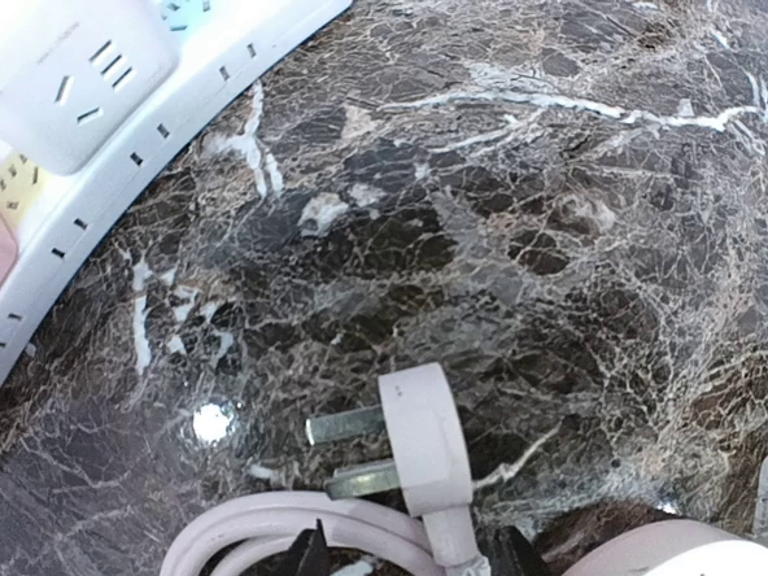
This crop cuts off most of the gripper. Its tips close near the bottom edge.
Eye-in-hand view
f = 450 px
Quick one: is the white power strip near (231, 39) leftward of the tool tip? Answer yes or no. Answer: yes
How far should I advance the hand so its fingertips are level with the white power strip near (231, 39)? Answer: approximately 86 millimeters
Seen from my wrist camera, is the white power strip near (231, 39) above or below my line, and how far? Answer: 121 millimeters up
